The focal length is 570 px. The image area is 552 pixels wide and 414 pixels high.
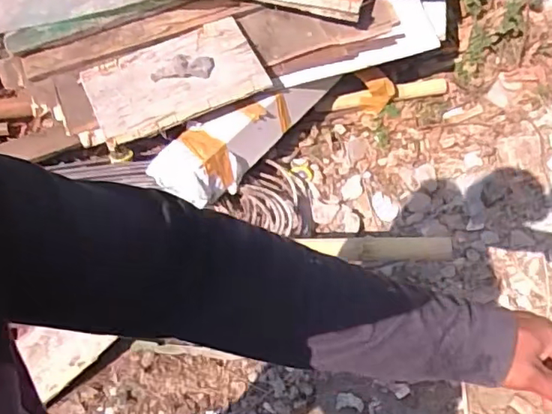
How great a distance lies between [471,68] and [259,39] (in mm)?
752

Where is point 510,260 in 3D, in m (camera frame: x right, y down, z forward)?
(0.671, 0.154, 1.628)

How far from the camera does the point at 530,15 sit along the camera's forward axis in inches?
76.59

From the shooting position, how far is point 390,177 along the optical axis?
1781mm

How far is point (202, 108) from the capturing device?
5.133ft

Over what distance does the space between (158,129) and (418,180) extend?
2.628 ft

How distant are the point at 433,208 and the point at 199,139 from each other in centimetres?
71.9

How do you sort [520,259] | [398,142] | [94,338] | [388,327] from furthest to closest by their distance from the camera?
[398,142] > [520,259] > [94,338] > [388,327]

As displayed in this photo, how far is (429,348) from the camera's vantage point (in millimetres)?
475

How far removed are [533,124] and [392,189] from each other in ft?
1.785

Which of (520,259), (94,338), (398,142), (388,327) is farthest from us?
(398,142)

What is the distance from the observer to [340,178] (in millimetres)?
1774

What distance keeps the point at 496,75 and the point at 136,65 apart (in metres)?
1.192

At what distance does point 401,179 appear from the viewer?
5.797 ft

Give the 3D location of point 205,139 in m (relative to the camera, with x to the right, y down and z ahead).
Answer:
(-0.196, -0.188, 1.571)

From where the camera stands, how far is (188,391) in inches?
57.47

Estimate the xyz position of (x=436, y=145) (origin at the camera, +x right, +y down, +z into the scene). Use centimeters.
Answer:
(51.7, -19.9, 182.7)

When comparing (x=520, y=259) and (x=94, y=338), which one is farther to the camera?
(x=520, y=259)

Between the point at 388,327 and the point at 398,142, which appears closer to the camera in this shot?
the point at 388,327

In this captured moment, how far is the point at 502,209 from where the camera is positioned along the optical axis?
5.654 ft

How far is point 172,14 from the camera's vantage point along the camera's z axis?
1.689 meters

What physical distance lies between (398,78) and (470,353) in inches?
66.55

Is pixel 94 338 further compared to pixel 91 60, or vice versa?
pixel 91 60
